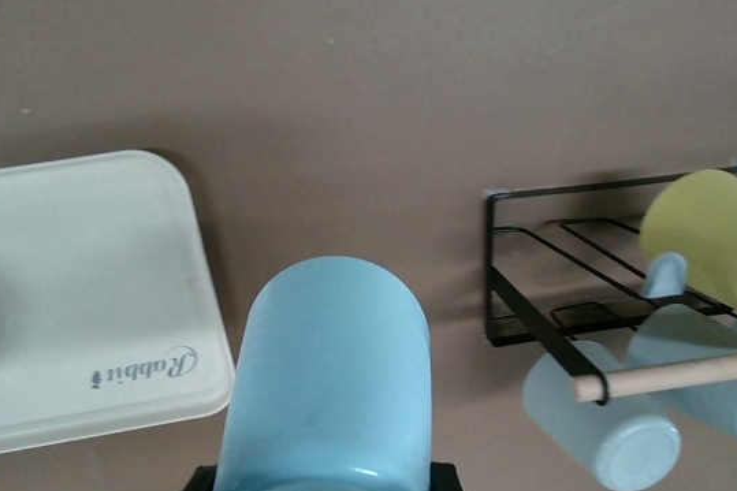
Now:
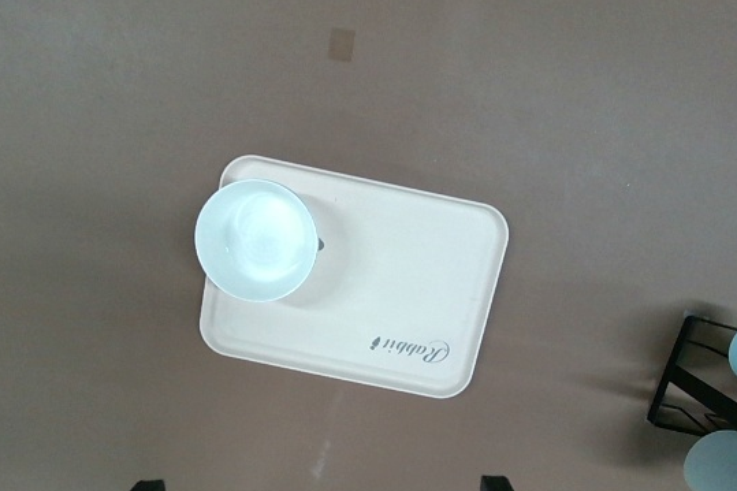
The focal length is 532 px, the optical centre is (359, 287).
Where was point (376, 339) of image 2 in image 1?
[95, 375]
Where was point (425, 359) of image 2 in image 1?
[171, 373]
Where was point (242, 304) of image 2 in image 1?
out of view
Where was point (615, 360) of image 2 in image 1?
[417, 284]
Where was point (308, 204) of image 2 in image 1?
out of view
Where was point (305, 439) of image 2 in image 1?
out of view
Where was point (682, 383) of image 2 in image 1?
[501, 291]
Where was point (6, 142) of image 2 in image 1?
out of view
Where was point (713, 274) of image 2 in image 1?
[501, 126]
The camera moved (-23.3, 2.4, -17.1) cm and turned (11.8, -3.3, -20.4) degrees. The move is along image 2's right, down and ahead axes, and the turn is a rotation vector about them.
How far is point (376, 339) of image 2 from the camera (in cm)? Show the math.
Match in image 1: (95, 375)
Lens distortion: small
Without the rotation = (95, 375) rotated by (-11.8, 3.3, 20.4) degrees = (89, 391)
Shift in x = 89 - 376 = -287 px
Pixels from centre = 89 - 359 = -270 px
Depth = (focal length * move right - pixels from centre * move ahead) / shift = (532 * (-23.3) - (-270) * (-17.1)) / (-287) = (-12395.6 - 4617) / (-287) = -17012.6 / (-287) = 59.3 cm
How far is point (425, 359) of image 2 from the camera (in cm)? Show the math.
Match in image 1: (171, 373)
Lens distortion: small
Without the rotation = (171, 373) rotated by (-11.8, 3.3, 20.4) degrees = (159, 416)
Shift in x = 159 - 425 = -266 px
Pixels from centre = 159 - 359 = -200 px
Depth = (focal length * move right - pixels from centre * move ahead) / shift = (532 * (-23.3) - (-200) * (-17.1)) / (-266) = (-12395.6 - 3420) / (-266) = -15815.6 / (-266) = 59.5 cm
